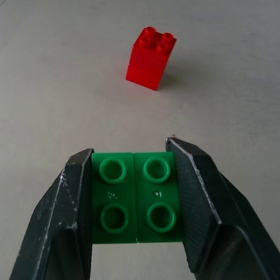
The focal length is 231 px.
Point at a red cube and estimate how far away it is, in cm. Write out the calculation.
Position in the image: (150, 60)
Edge pixels: (138, 84), (158, 33)
Apparent size = √((158 - 138)² + (84 - 33)²) = 55 px
Real size ≈ 4.6 cm
Distance = focal length × real size / apparent size = 231 × 4.6 / 55 = 19.3 cm
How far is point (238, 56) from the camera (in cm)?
24.8
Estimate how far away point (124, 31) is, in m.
0.251
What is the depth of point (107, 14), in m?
0.264
